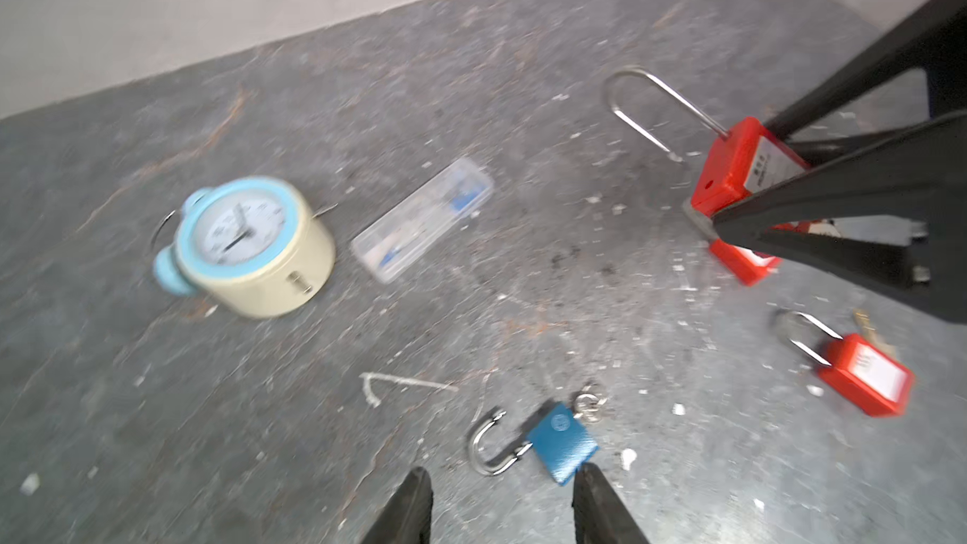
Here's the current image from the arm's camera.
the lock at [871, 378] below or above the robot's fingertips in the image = above
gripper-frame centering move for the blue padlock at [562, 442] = 4.1 cm to the right, 10.3 cm down
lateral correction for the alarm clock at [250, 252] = left
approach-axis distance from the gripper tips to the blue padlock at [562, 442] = 10.5 cm
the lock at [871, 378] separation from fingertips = 31.7 cm
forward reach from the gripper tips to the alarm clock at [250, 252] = 16.1 cm
